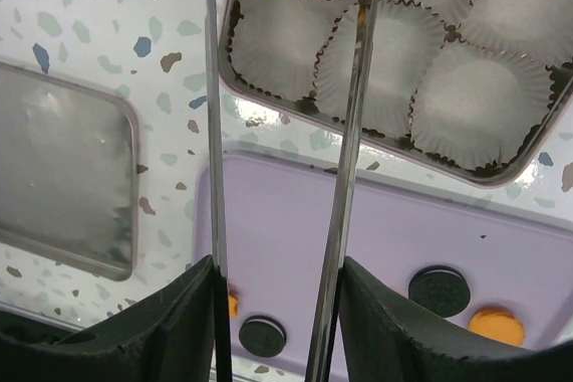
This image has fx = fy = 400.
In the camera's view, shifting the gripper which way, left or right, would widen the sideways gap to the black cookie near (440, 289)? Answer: left
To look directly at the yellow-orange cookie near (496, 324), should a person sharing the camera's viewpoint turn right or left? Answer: right
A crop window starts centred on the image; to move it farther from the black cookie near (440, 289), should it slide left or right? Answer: left
